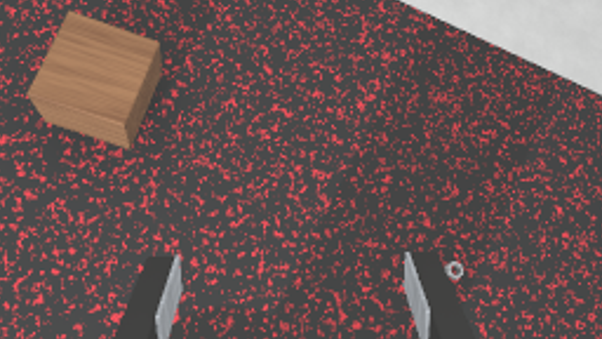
the point at (563, 165) to the cube at (97, 78) depth separation = 109mm
the point at (429, 74) to the point at (78, 300) depth separation = 75mm
viewer distance to the point at (95, 114) = 300mm
measured distance the cube at (97, 78) to the point at (95, 114) = 20mm
